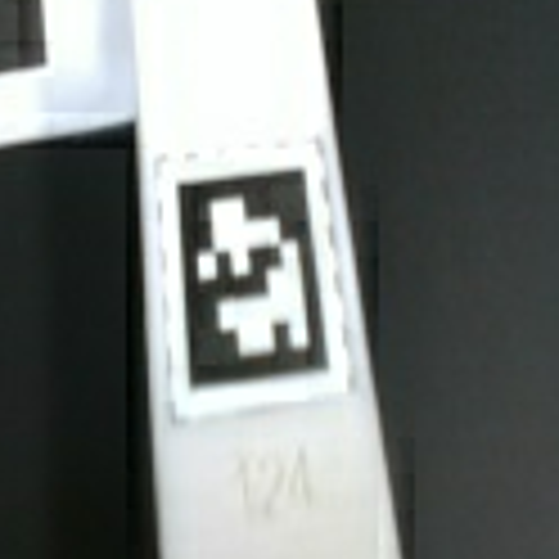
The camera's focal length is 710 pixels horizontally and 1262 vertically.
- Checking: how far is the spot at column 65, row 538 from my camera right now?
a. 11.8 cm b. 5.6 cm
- a.
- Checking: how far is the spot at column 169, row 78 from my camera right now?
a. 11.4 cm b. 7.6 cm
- a.
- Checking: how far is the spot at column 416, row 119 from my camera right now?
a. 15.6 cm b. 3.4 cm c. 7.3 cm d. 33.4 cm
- a.
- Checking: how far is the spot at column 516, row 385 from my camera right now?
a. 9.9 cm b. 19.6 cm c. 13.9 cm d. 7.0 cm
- c.
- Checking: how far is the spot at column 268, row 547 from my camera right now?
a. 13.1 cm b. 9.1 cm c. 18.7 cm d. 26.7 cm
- b.
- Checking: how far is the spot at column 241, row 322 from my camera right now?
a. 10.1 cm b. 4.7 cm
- a.
